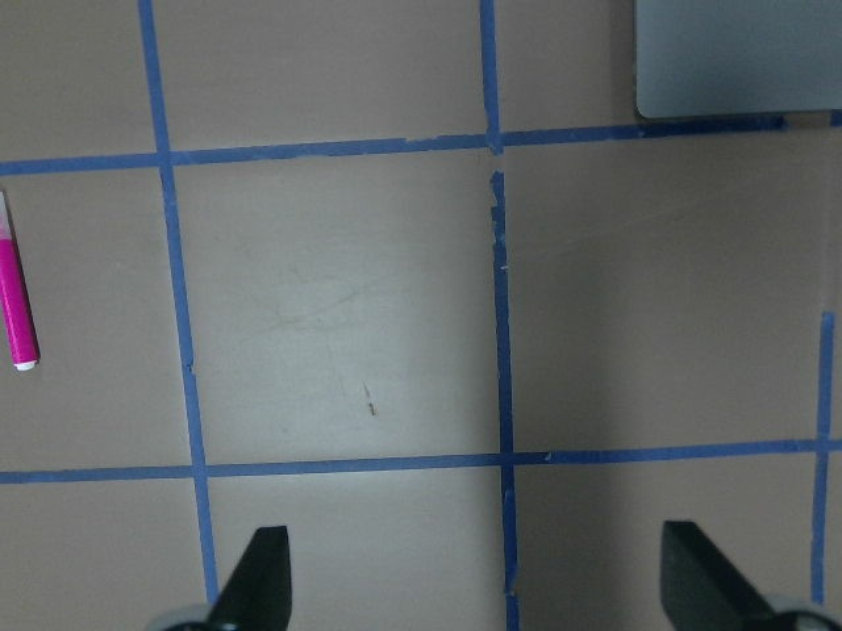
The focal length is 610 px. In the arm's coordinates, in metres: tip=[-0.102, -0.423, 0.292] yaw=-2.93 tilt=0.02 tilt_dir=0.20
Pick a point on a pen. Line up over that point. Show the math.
Pen: pixel (13, 292)
Going straight down, the gripper lands at: (450, 348)
Offset right in the image ≈ -0.326 m
Offset up in the image ≈ 0.050 m
Image right, in the arm's axes = (cos(yaw), sin(yaw)) = (cos(-2.93), sin(-2.93)) = (-0.978, -0.210)
Image up, in the arm's axes = (-sin(yaw), cos(yaw)) = (0.210, -0.978)
Move = offset right · image right + offset up · image up = -0.326 · (-0.978, -0.210) + 0.050 · (0.210, -0.978) = (0.329, 0.020) m
Target = tip + move = (-0.102, -0.423) + (0.329, 0.020) = (0.227, -0.403) m
Distance to move = √(0.329² + 0.020²) = 0.330 m
Already lined up (within 0.02 m)? 0.330 ≥ 0.02, so no
